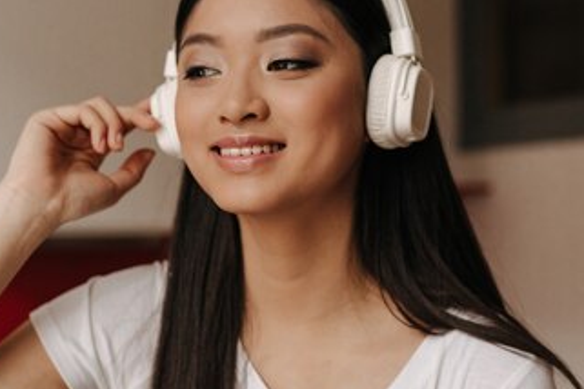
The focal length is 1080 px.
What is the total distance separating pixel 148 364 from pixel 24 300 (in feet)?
4.72

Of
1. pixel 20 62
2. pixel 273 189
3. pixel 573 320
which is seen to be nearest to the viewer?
pixel 273 189

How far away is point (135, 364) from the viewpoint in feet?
4.28

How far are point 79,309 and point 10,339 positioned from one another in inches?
3.4

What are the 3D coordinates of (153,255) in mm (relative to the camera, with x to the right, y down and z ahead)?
(-368, 162, 2862)

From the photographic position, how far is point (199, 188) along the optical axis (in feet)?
4.36

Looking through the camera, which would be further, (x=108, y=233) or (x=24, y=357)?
(x=108, y=233)

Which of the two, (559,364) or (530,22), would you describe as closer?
(559,364)

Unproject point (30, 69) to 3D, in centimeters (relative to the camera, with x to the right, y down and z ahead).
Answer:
(-54, -26, 224)

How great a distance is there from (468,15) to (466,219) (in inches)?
74.4

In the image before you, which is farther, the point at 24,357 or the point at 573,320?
the point at 573,320

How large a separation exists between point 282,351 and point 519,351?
280 millimetres

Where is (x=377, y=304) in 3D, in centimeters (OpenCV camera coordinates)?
(10, 13, 128)

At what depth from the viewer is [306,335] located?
127 centimetres

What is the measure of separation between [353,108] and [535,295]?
176 centimetres

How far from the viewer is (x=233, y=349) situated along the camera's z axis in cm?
128

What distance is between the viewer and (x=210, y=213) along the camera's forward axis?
1.33 meters

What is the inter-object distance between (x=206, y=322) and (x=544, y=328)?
168 cm

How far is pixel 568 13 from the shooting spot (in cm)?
304

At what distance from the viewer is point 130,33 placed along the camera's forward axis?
7.74 ft

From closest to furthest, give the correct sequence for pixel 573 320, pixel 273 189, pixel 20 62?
pixel 273 189
pixel 20 62
pixel 573 320

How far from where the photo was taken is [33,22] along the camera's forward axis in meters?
2.25

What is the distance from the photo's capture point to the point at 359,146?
119 cm
